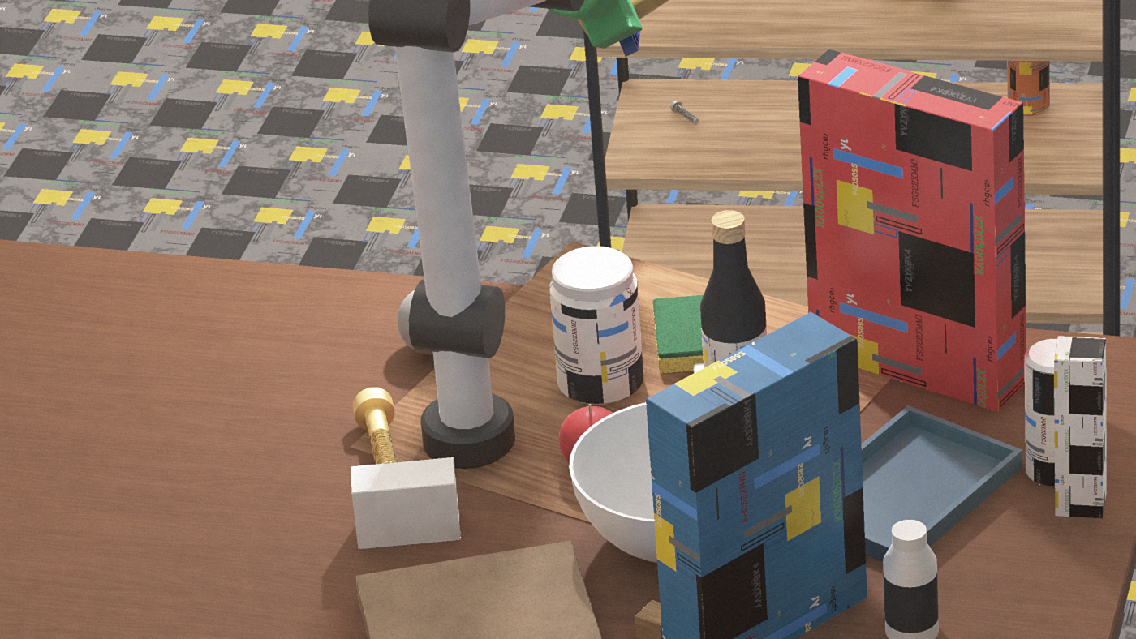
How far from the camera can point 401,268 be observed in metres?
6.174

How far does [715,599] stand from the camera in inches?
151.22

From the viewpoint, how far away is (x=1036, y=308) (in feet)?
18.436

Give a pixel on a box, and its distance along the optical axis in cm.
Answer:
[405,503], 406.3 cm

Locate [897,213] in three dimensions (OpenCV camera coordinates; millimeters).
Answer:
(304, -98, 4143)

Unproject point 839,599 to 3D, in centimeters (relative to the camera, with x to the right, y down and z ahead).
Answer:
(23.9, 24.7, 395.2)

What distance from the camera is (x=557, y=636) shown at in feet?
12.848

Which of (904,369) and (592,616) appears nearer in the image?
(592,616)

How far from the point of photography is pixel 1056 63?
256.34 inches

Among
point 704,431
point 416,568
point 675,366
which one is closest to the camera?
point 704,431

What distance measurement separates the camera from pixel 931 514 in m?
4.069

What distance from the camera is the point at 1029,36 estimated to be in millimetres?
5426

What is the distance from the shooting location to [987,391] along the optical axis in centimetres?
419.1

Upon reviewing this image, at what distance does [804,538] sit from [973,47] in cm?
163.9

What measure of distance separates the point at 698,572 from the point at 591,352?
443 mm

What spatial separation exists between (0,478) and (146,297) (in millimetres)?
319

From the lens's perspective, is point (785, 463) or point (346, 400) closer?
point (785, 463)

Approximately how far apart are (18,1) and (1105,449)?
3.181m
